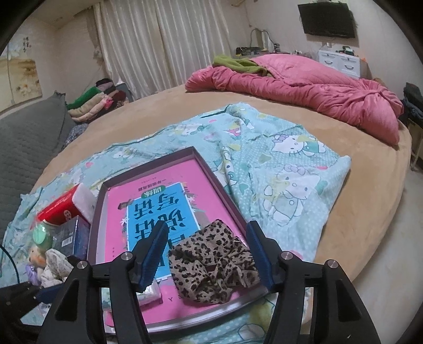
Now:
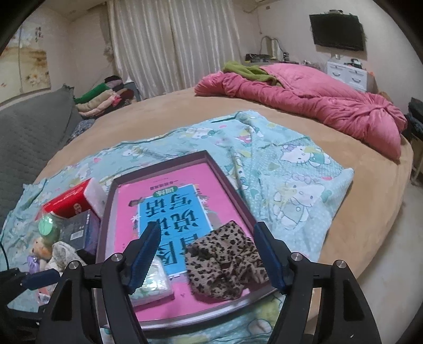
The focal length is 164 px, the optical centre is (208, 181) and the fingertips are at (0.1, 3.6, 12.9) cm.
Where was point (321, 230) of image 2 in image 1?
[317, 225]
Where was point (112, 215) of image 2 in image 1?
[102, 219]
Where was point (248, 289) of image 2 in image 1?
[237, 292]
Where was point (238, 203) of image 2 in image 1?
[226, 200]
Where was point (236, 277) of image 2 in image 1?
[222, 281]
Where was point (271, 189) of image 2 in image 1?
[261, 183]
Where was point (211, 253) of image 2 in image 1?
[195, 255]
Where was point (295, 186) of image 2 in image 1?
[288, 177]
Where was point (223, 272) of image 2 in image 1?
[209, 275]
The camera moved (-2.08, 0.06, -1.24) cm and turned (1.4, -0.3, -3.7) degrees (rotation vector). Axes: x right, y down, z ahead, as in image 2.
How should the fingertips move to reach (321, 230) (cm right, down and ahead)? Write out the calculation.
In image 1: (317, 225)
Lens distortion: too large to triangulate
Depth ~ 16.4 cm
Right of the camera ~ 14.3 cm
Down from the camera ~ 6.2 cm
From the fingertips = (right, down, depth) - fingertips = (14.3, 6.2, 16.4) - (0.1, 3.6, 12.9) = (14.2, 2.6, 3.5) cm
Would closing now pinch that exact spot? no
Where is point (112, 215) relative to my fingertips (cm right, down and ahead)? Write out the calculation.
In image 1: (102, 219)
Lens distortion: too large to triangulate
Depth ~ 26.6 cm
Right of the camera ~ -18.2 cm
Down from the camera ~ 6.5 cm
From the fingertips = (right, down, depth) - fingertips = (-18.2, 6.5, 26.6) - (0.1, 3.6, 12.9) = (-18.3, 2.9, 13.7) cm
Would closing now pinch that exact spot? no
